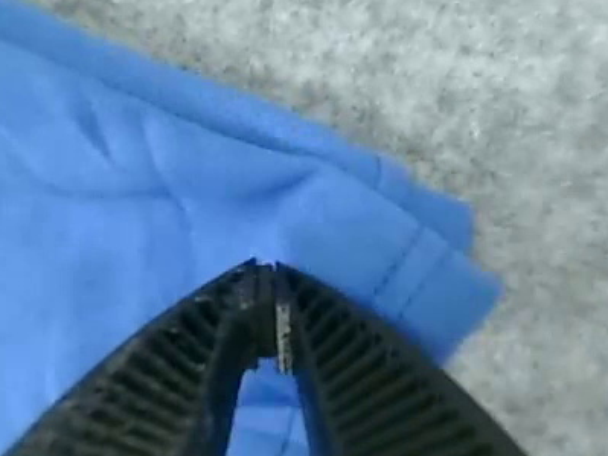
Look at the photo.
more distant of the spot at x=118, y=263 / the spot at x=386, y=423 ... the spot at x=118, y=263
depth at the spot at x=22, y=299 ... 13.4 centimetres
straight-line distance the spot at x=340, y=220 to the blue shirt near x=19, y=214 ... 6.0 centimetres
